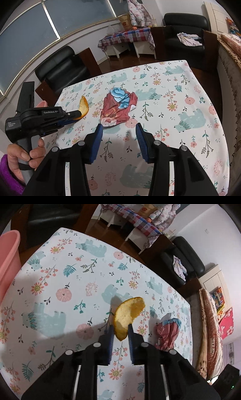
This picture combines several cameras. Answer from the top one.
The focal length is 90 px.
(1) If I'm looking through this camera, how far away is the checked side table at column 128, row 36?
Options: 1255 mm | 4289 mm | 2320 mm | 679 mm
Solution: 1255 mm
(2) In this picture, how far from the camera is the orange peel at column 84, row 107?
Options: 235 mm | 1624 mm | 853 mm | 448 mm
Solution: 235 mm
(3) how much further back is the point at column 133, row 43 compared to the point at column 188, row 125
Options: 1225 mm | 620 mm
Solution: 1225 mm
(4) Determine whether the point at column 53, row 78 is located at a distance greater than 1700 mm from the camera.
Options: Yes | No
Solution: No
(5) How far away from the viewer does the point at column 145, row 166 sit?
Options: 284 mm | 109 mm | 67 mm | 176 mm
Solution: 109 mm
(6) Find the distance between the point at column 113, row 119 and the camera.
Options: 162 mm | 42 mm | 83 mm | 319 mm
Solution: 162 mm
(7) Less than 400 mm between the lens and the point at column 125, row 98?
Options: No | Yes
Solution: Yes
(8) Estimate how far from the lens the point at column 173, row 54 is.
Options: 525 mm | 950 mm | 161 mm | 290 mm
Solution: 950 mm
